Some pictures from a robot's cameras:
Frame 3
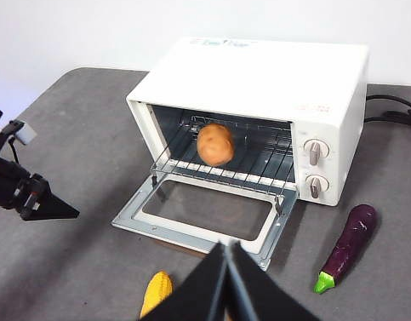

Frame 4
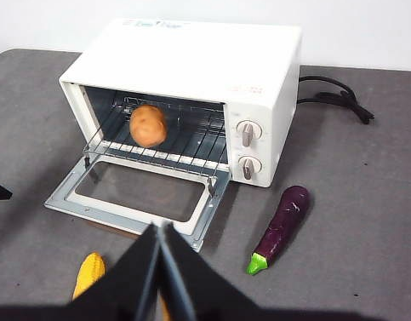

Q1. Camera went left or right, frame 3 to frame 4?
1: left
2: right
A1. 2

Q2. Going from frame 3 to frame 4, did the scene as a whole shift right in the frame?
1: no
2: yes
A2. 1

